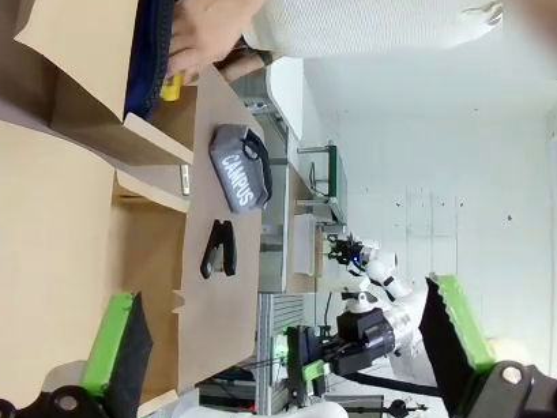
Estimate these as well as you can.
viewer distance to the spot at pixel 93,191 (m) = 0.385
distance from camera to the spot at pixel 407,15 (m) = 0.800
depth at the spot at pixel 271,302 (m) = 2.105
